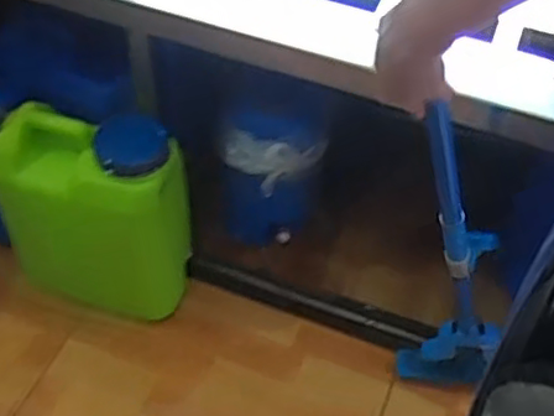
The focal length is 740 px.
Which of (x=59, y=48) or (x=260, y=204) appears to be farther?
(x=260, y=204)

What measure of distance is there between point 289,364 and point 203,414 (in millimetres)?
189

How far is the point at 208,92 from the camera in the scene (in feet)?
4.634

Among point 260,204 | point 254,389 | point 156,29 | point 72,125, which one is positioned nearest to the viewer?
point 156,29

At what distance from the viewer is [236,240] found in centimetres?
169.4

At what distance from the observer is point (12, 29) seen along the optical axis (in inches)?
49.46

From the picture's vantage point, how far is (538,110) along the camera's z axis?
1019 millimetres

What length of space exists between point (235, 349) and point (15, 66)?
2.183ft

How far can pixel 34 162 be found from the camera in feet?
4.055

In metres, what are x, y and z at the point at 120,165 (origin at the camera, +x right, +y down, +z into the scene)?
(-0.254, -0.069, 1.203)

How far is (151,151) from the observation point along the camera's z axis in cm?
122.3

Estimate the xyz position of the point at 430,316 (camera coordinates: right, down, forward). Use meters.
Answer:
(0.340, 0.239, 1.647)

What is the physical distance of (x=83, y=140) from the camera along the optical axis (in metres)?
1.255

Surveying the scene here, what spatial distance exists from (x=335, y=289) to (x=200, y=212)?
33.9 centimetres

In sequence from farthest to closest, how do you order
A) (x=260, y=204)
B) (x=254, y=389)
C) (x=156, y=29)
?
1. (x=260, y=204)
2. (x=254, y=389)
3. (x=156, y=29)

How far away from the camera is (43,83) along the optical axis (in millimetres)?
1351

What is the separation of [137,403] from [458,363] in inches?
23.82

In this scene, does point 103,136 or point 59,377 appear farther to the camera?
point 59,377

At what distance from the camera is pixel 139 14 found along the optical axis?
109.1 centimetres

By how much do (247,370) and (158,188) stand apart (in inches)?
16.98

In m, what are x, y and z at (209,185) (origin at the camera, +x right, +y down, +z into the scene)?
(-0.144, -0.049, 1.583)

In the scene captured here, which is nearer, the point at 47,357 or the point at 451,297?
the point at 47,357

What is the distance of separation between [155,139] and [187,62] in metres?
0.194
